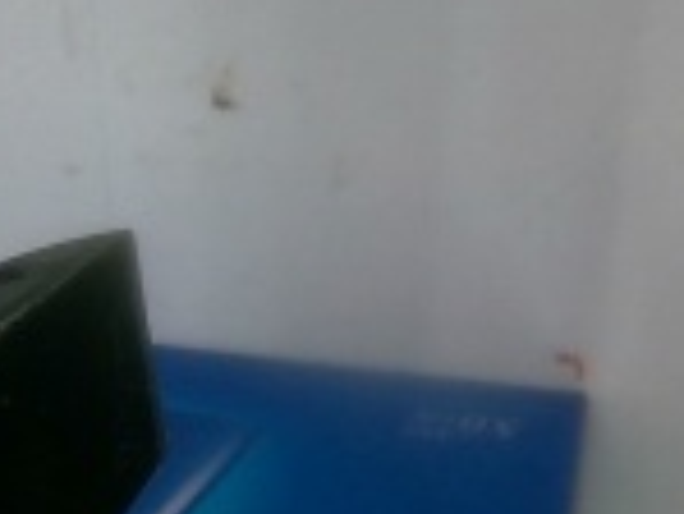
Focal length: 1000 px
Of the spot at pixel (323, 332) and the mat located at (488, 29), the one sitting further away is the spot at pixel (323, 332).
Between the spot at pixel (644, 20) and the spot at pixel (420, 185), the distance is 0.084 metres.
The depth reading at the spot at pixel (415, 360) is 0.329 metres.
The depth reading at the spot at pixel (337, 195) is 0.317 metres.
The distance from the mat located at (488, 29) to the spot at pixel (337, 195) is 0.071 metres.
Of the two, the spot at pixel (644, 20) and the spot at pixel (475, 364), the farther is the spot at pixel (475, 364).
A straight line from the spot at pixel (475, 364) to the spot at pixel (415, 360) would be 0.020 metres long.
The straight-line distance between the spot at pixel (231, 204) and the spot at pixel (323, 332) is 0.051 metres.
